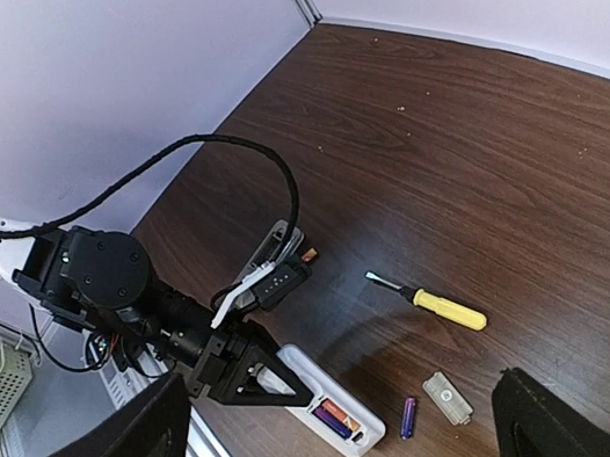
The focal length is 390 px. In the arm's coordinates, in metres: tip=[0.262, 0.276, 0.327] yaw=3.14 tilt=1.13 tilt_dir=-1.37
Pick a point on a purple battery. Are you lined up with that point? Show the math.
Purple battery: pixel (408, 413)
Spot straight below the gripper: (470, 428)
Gap right in the picture ≈ -0.060 m
Gap up in the picture ≈ 0.023 m
Picture right, in the arm's axes = (cos(yaw), sin(yaw)) = (cos(3.14), sin(3.14)) = (-1.000, 0.002)
Picture up, in the arm's axes = (-sin(yaw), cos(yaw)) = (-0.002, -1.000)
Move = gap right × picture right + gap up × picture up = -0.060 × (-1.000, 0.002) + 0.023 × (-0.002, -1.000) = (0.060, -0.023) m
Target = tip + move = (0.262, 0.276) + (0.060, -0.023) = (0.322, 0.253) m
Length of the move = √(0.060² + (-0.023)²) = 0.064 m
Lined up (within 0.02 m)? 0.064 ≥ 0.02, so no
